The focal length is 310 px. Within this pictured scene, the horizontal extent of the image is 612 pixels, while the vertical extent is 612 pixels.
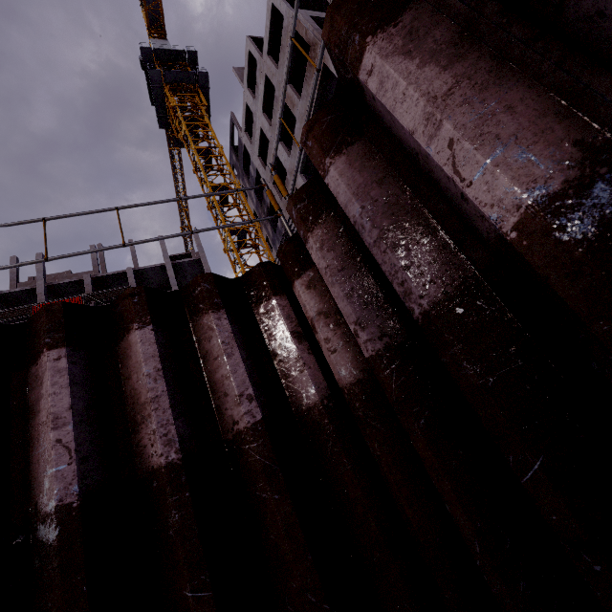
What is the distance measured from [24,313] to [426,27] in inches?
1483

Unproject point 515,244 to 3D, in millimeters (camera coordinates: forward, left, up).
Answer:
(850, -583, 171)

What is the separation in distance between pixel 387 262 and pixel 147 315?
5.57 ft

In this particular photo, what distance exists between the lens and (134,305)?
217 centimetres

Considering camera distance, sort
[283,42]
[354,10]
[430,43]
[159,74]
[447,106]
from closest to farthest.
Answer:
[447,106]
[430,43]
[354,10]
[283,42]
[159,74]

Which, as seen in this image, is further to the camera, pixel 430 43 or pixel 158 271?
pixel 158 271

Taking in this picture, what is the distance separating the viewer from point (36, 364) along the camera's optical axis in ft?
6.26

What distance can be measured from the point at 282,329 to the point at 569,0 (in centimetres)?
203

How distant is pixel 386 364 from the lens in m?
1.58

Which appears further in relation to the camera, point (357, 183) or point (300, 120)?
point (300, 120)

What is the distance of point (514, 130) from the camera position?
84cm

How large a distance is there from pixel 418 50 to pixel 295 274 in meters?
1.56

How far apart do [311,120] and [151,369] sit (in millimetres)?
1785

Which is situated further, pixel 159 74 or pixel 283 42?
pixel 159 74

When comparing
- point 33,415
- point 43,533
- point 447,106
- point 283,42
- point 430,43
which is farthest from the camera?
point 283,42

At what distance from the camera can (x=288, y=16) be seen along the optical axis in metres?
18.6

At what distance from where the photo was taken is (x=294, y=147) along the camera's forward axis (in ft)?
72.0

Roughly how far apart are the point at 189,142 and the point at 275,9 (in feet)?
40.2

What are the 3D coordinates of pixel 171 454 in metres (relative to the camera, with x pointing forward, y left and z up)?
(1.75, 0.77, -0.85)

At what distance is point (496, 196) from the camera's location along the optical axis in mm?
865

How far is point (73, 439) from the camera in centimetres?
169

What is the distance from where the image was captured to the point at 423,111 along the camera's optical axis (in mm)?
1010

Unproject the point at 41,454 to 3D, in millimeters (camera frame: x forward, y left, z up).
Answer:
(1675, 1447, -814)
